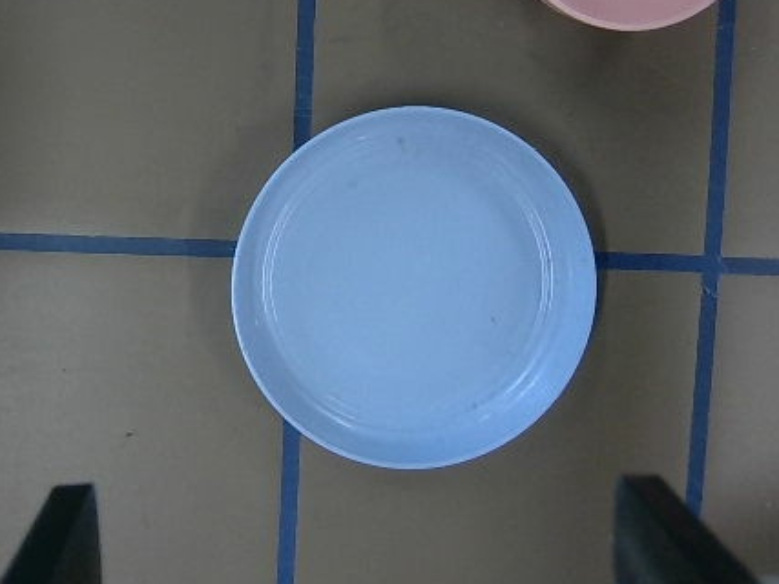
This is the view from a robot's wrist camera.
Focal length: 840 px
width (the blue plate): 20.3 centimetres
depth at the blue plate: 48.3 centimetres
